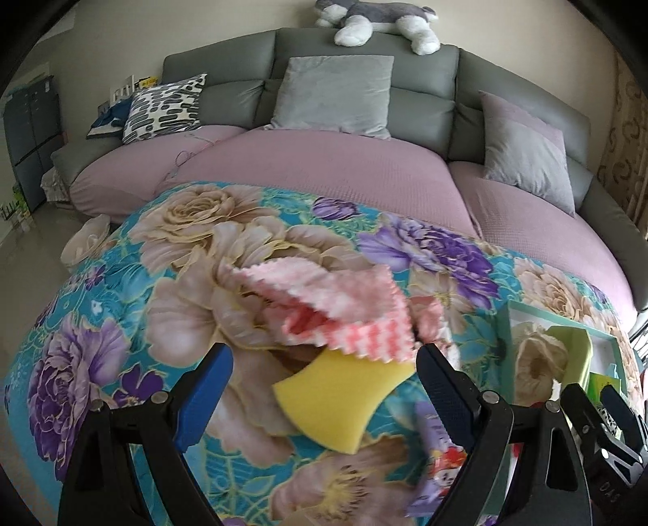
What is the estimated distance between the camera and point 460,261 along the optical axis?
30.5 cm

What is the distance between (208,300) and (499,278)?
37.2 cm

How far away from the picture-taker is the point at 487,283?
0.28 metres

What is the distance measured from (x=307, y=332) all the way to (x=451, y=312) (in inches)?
6.68

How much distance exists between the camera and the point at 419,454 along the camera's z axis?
151mm

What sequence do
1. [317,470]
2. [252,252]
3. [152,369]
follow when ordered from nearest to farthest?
[317,470]
[152,369]
[252,252]

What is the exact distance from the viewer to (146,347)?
0.20 m

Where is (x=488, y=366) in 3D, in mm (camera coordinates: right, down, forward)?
(169, 90, 203)

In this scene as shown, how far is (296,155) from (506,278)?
49.4cm

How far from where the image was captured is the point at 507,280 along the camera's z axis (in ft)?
0.94

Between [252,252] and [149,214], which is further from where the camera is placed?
[149,214]

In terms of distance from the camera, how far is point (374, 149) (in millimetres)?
578

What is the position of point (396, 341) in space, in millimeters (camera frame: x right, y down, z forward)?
(57, 49, 184)

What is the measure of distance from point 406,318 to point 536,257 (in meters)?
0.39

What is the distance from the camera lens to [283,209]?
0.36 metres

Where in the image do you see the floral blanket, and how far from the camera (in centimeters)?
[134,283], 23.8 centimeters

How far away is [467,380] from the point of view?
0.08 m

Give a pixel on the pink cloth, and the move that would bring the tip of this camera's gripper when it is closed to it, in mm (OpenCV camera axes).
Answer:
(335, 299), offset (9, -20, 45)

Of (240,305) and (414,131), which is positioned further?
(414,131)
